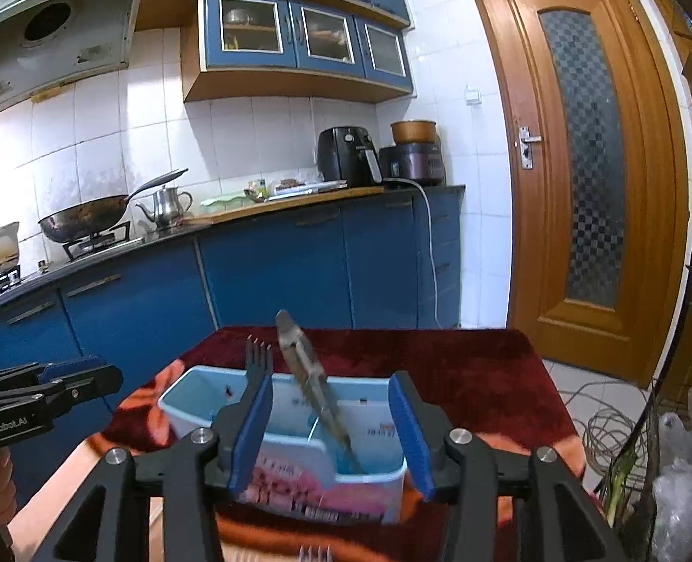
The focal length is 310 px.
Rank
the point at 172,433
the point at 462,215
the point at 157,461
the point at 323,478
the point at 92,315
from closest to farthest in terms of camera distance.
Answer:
the point at 157,461 < the point at 323,478 < the point at 172,433 < the point at 92,315 < the point at 462,215

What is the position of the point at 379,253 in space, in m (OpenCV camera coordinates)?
(0.123, -0.100, 1.116)

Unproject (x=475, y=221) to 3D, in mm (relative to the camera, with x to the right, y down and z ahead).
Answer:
(650, -303, 1412)

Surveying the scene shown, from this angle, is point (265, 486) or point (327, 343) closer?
point (265, 486)

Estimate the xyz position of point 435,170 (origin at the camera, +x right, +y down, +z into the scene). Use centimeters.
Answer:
(43.0, -52.8, 134.2)

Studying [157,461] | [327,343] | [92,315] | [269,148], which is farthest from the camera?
[269,148]

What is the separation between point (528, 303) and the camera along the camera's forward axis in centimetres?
121.6

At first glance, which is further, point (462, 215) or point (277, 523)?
point (462, 215)

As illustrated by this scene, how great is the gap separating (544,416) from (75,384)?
1.344 ft

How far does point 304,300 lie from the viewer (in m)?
0.936

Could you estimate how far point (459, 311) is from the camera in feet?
5.330

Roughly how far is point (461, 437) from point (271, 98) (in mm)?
1514

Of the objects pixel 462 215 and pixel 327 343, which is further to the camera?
pixel 462 215

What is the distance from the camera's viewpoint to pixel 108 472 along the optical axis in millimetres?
48

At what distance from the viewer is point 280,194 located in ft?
3.428

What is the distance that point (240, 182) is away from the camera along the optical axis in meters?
1.218

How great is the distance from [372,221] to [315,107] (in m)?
0.786

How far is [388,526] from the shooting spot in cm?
18.0

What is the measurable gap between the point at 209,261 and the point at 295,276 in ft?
0.884

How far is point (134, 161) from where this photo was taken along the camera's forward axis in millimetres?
908

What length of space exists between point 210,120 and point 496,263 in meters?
1.473

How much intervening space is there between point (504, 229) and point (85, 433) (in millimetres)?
1784

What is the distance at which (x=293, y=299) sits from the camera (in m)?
0.908
